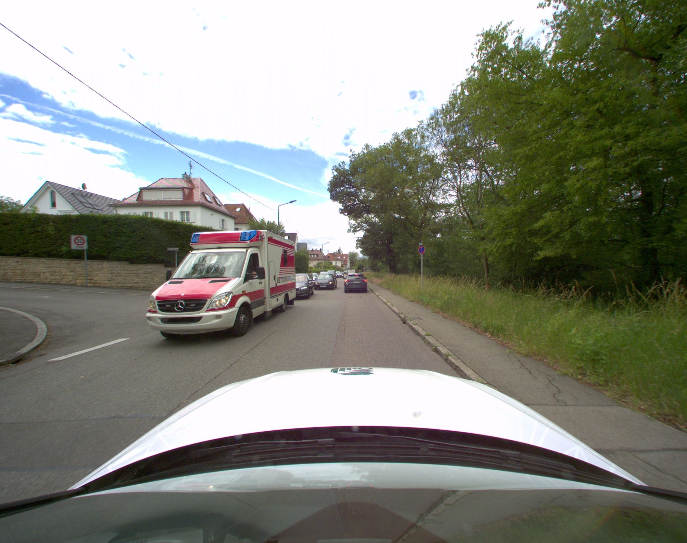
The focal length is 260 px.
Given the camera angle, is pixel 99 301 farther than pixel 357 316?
Yes

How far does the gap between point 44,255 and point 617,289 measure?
98.1 feet

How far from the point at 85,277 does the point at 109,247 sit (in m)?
2.48

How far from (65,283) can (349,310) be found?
1872 centimetres

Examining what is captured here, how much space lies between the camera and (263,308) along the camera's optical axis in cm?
773

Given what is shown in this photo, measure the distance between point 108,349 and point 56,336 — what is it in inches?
101

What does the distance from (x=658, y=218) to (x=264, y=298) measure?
32.8 feet

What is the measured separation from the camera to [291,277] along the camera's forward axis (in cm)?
1084

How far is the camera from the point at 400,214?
79.1ft

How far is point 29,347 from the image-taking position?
5553 millimetres

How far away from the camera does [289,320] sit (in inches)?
316

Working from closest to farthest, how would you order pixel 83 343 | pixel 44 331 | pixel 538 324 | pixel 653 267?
pixel 538 324 → pixel 83 343 → pixel 44 331 → pixel 653 267

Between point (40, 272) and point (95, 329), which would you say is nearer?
point (95, 329)

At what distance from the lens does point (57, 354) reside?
5303mm

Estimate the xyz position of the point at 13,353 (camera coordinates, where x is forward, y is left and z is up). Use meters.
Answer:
(5.14, 6.69, -1.65)

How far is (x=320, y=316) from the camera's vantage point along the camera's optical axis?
29.2 ft

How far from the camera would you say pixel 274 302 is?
8.37 meters

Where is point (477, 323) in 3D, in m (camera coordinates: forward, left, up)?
(6.36, -3.20, -1.30)

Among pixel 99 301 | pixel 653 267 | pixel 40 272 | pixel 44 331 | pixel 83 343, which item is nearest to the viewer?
pixel 83 343

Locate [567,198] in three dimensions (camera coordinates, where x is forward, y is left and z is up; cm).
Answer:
(692, -589, 189)

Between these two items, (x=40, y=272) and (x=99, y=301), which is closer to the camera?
(x=99, y=301)

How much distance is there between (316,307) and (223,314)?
5.71 meters

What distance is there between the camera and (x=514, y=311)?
19.2 feet
